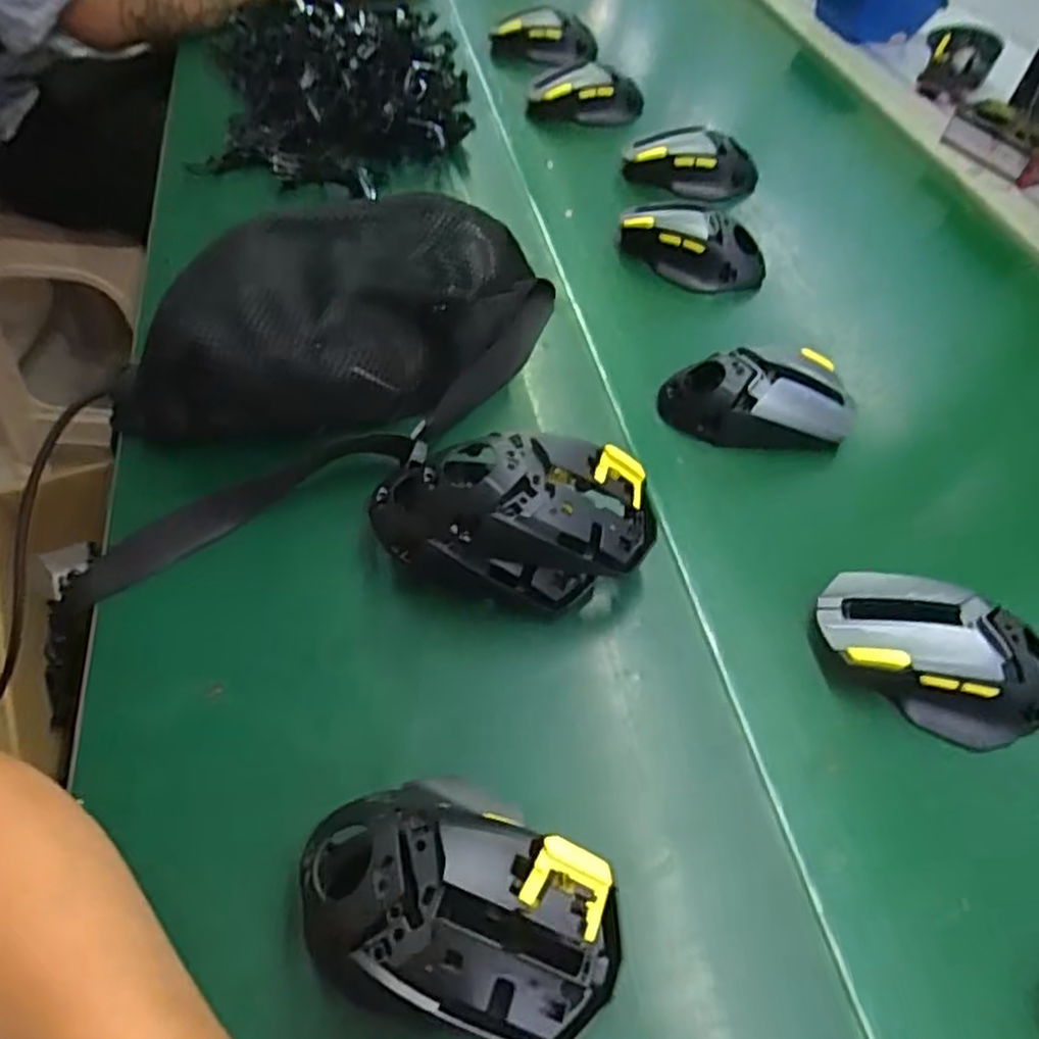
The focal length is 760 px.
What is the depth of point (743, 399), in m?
0.461
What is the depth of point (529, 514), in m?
0.348
